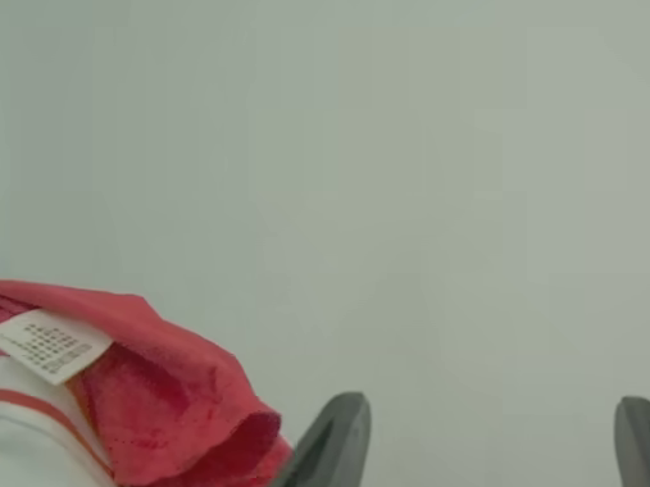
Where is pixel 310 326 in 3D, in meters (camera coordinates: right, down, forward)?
(-0.016, 0.088, 0.708)

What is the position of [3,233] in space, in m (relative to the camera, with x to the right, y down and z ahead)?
(-0.403, -0.004, 0.960)

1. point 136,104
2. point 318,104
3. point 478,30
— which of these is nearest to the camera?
point 478,30

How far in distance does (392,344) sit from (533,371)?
0.153 metres

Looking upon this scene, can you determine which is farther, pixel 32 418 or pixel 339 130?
pixel 339 130

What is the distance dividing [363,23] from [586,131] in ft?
0.768

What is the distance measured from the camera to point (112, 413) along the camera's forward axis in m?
0.213

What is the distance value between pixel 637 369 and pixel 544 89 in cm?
26.2

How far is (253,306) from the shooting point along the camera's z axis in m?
0.749

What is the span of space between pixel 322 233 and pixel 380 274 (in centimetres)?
7.6

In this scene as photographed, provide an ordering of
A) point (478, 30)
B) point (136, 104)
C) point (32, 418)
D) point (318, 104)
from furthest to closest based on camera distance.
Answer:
point (136, 104)
point (318, 104)
point (478, 30)
point (32, 418)

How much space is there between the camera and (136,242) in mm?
833

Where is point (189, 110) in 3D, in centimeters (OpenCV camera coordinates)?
(-13.5, -13.5, 76.7)

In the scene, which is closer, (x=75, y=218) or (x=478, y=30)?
(x=478, y=30)

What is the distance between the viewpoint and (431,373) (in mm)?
633

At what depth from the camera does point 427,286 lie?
0.628 meters

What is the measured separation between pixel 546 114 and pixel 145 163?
462mm

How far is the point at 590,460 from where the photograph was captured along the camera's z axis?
544mm

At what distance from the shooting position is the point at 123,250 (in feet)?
2.775

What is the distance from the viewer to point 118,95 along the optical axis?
0.819 m

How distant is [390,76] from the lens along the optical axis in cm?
63.3

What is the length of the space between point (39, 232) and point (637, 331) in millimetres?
746
